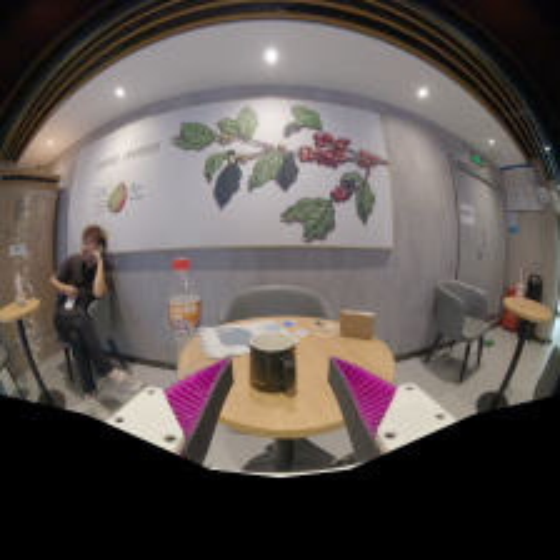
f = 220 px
**Depth to the grey chair @ (x=276, y=303), please. In cm, please. Round it.**
137

**What's the range from the camera to the spot at pixel (x=188, y=148) (cm)? Round it.**
132

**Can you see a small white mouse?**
no

**How far back from the lens is the armchair @ (x=463, y=316) (cm)? Round it.**
115

**Give the pixel coordinates of a pale sheet.**
(x=233, y=336)

